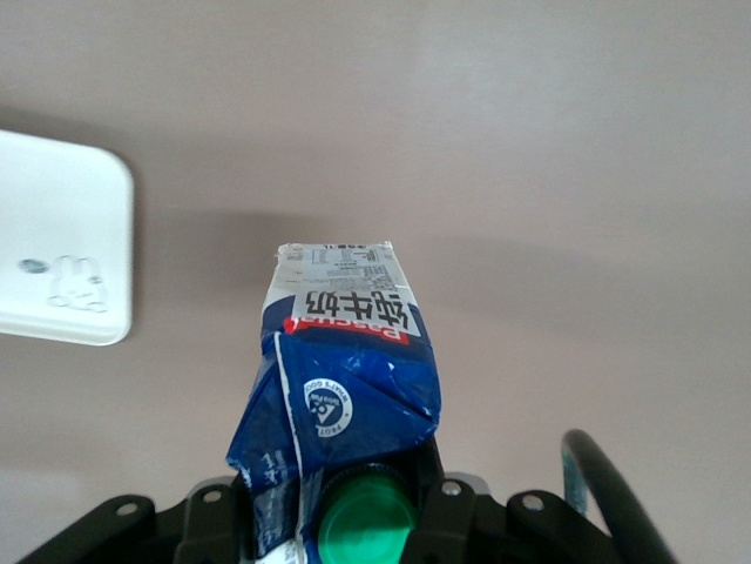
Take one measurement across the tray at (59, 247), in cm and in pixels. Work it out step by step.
Physical size ~ 22.0 cm
Edge pixels: (67, 142), (67, 341)
Apparent size = 341 - 142 = 199 px
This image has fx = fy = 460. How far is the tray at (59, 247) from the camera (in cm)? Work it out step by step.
Distance from the camera = focal length * physical size / apparent size = 460 * 22.0 / 199 = 50.9 cm
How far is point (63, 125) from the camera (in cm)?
44.0
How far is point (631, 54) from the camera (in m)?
0.44
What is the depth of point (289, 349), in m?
0.15
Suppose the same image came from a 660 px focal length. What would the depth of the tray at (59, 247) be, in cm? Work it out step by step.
Distance from the camera = focal length * physical size / apparent size = 660 * 22.0 / 199 = 73.0 cm
